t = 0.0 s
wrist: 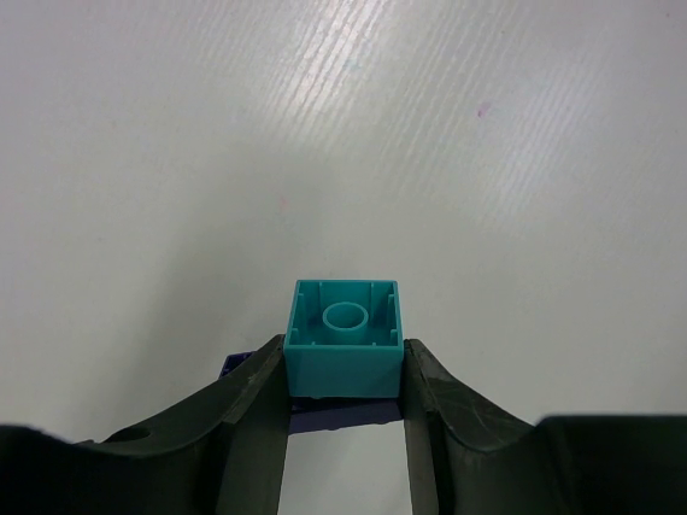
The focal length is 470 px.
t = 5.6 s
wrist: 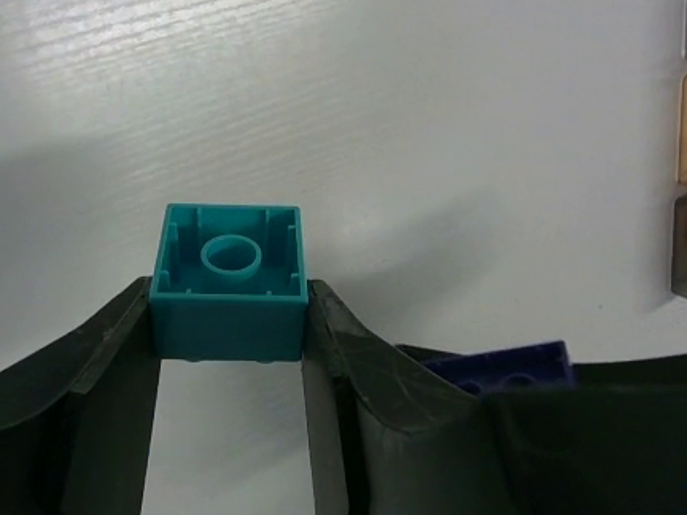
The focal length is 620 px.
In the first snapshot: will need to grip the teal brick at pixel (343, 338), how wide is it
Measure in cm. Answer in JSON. {"answer_cm": 3}
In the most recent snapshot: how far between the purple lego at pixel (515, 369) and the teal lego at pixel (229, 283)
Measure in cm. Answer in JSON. {"answer_cm": 13}
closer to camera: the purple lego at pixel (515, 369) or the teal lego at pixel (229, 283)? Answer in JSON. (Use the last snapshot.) {"answer": "teal lego"}
